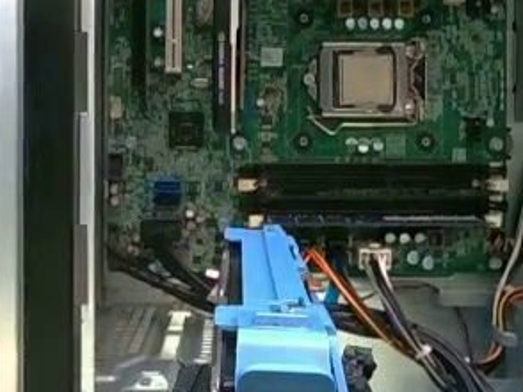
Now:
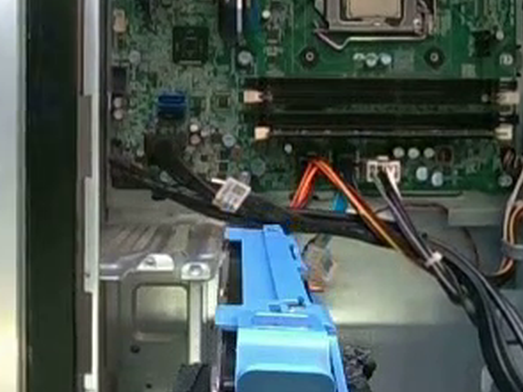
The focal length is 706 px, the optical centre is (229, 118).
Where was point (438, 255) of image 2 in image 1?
[427, 348]
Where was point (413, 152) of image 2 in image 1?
[404, 237]
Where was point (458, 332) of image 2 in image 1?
out of view
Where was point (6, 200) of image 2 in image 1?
[5, 279]
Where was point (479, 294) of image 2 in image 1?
[466, 388]
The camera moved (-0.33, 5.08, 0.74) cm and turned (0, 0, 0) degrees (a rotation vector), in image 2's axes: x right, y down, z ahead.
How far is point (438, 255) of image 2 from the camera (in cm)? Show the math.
Same point in image 1: (427, 348)
Lens distortion: small
Without the rotation = (427, 348) rotated by (0, 0, 0) degrees = (427, 348)
Parallax in y = 348 - 255 = 93 px
Pixels from centre = 348 - 118 = 230 px
Depth = (focal length · move down - pixels from centre · move ahead) / parallax = (706 · 5.08 - 230 · 0.74) / 93 = (3586.48 - 170.2) / 93 = 3416.28 / 93 = 36.7 cm
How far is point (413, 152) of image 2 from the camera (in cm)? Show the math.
Same point in image 1: (404, 237)
Lens distortion: small
Without the rotation = (404, 237) rotated by (0, 0, 0) degrees = (404, 237)
Parallax in y = 237 - 152 = 85 px
Pixels from centre = 237 - 118 = 119 px
Depth = (focal length · move down - pixels from centre · move ahead) / parallax = (706 · 5.08 - 119 · 0.74) / 85 = (3586.48 - 88.06) / 85 = 3498.42 / 85 = 41.2 cm
